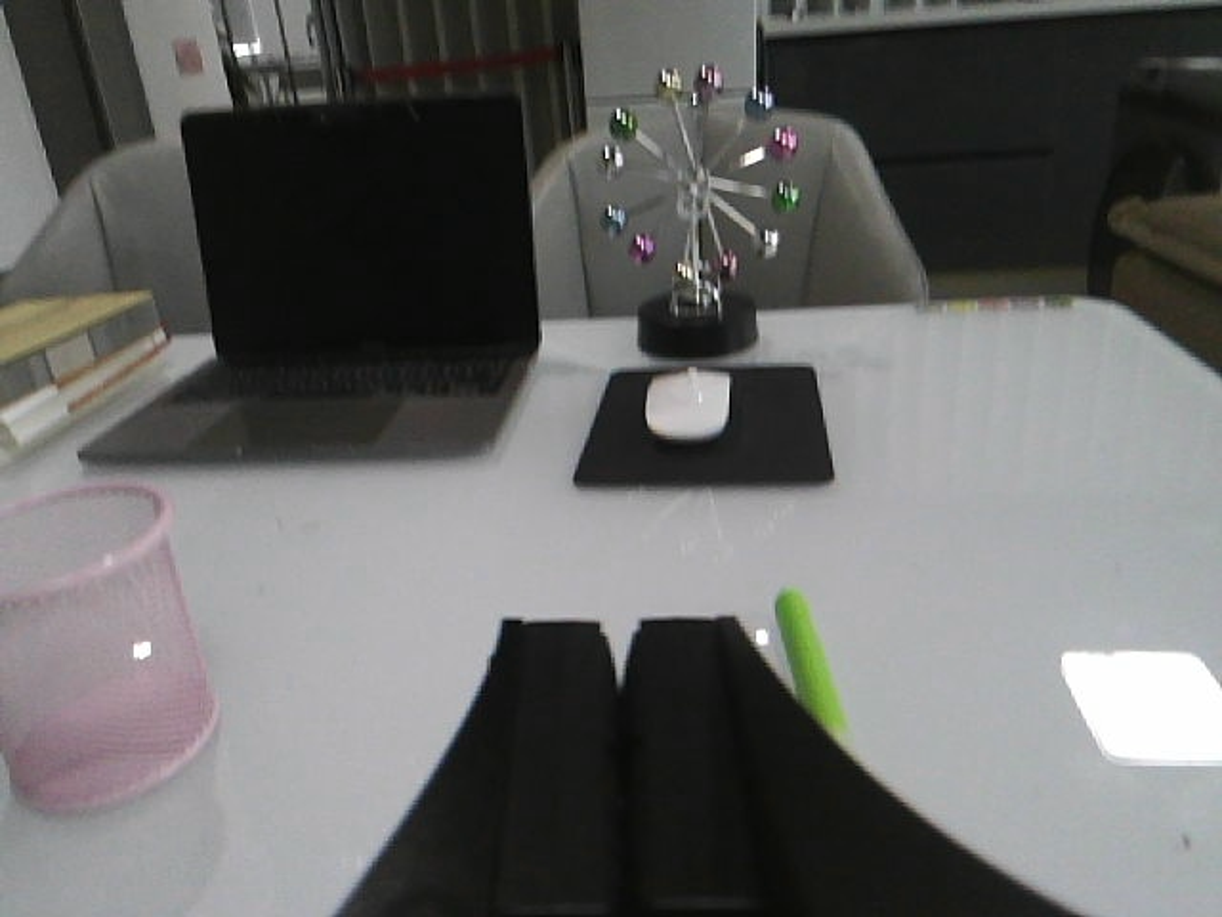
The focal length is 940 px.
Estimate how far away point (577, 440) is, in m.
0.663
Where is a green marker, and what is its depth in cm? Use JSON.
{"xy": [804, 650], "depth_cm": 41.4}
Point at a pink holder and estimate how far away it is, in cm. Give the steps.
Pixel: (107, 702)
Edge pixels: (53, 494), (125, 799)
Size in the image = √((125 - 53)² + (799 - 494)²) = 313 px
Real size ≈ 13.1 cm
Distance = focal length · real size / size in the image = 940 · 13.1 / 313 = 39.3 cm
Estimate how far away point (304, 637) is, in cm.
46.7
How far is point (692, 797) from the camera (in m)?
0.085
